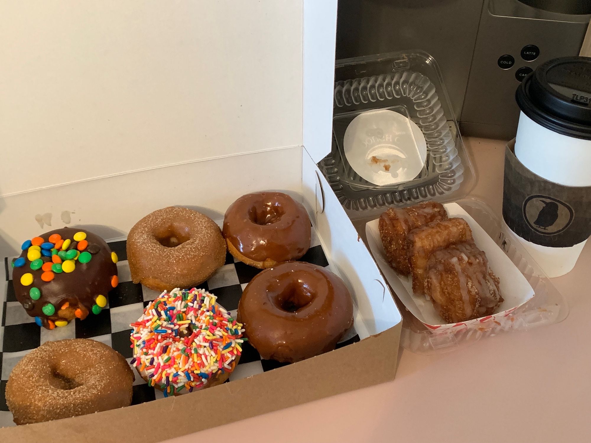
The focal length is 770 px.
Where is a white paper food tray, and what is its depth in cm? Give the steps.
Pixel: (425, 306)
Endpoints: (378, 265), (531, 287)
Apparent size = √((531 − 378)² + (287 − 265)²) = 155 px
Actual size ≈ 12.0 cm
Depth = focal length × actual size ÷ apparent size = 770 × 12.0 ÷ 155 = 59.6 cm
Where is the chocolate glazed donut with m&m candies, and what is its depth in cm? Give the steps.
Pixel: (64, 275)
Endpoints: (17, 298), (114, 252)
Apparent size = √((114 − 17)² + (298 − 252)²) = 107 px
Actual size ≈ 8.3 cm
Depth = focal length × actual size ÷ apparent size = 770 × 8.3 ÷ 107 = 59.7 cm
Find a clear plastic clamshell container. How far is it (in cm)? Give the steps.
Pixel: (491, 327)
Endpoints: (413, 352), (535, 263)
Apparent size = √((535 − 413)² + (352 − 263)²) = 151 px
Actual size ≈ 11.3 cm
Depth = focal length × actual size ÷ apparent size = 770 × 11.3 ÷ 151 = 57.6 cm
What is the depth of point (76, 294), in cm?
58.4
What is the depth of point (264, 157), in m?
0.660
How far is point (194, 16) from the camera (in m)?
0.569
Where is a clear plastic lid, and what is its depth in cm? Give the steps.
Pixel: (399, 158)
Endpoints: (383, 54), (404, 204)
Apparent size = √((404 − 383)² + (204 − 54)²) = 151 px
Actual size ≈ 13.6 cm
Depth = focal length × actual size ÷ apparent size = 770 × 13.6 ÷ 151 = 69.4 cm
